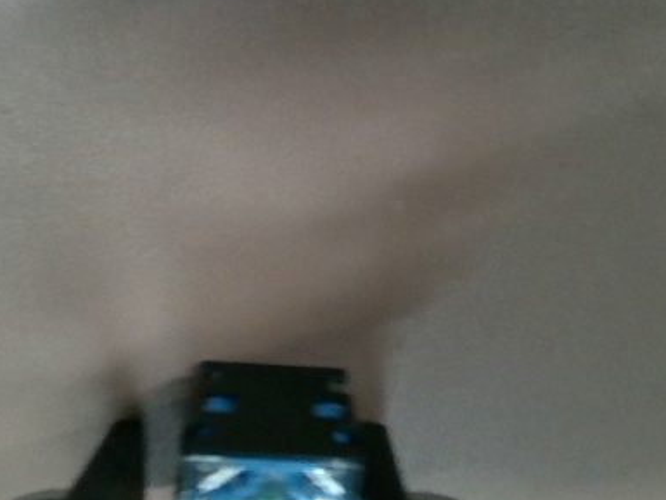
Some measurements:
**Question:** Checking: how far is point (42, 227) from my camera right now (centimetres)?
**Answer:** 12.9

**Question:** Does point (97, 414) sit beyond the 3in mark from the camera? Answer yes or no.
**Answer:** Yes

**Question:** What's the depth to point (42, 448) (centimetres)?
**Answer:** 15.4

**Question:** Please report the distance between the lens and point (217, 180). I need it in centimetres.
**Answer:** 12.7

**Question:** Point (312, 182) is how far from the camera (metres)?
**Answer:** 0.129

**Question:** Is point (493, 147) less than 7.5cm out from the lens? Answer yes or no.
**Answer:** No

